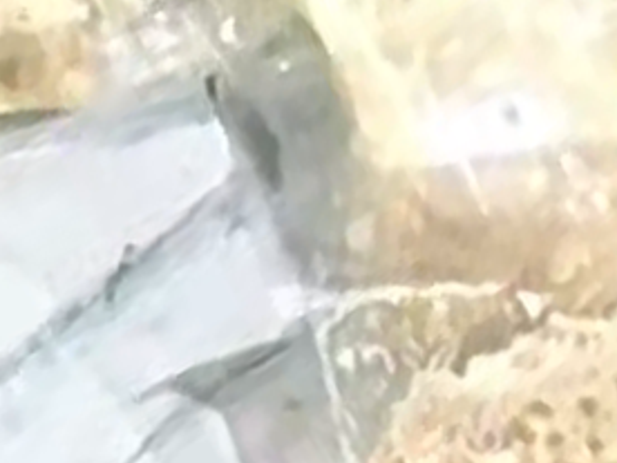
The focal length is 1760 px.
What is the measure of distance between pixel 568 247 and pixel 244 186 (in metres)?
0.11

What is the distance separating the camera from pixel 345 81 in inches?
21.68

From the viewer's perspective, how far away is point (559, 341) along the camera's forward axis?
542mm

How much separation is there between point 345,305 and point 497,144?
7.0 centimetres

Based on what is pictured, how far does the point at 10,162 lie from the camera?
0.60 meters

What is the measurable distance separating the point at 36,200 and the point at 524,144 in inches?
6.53

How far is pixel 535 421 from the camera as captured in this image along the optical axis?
1.747ft

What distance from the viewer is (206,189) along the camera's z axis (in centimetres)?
59.0

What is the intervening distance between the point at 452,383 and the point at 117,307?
0.384ft

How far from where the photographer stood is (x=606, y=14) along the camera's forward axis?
1.843ft

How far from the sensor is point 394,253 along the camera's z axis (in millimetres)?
546

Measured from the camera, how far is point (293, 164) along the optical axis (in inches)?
23.09

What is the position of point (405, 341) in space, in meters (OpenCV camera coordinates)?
(0.030, 0.034, 0.544)

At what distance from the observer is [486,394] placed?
0.54m

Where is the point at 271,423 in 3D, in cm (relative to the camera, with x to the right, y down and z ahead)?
(-1.2, 6.2, 56.5)

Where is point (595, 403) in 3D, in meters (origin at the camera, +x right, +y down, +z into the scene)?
(0.088, 0.052, 0.531)

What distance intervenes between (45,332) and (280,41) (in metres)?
0.13

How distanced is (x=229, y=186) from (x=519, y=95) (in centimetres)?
10.3
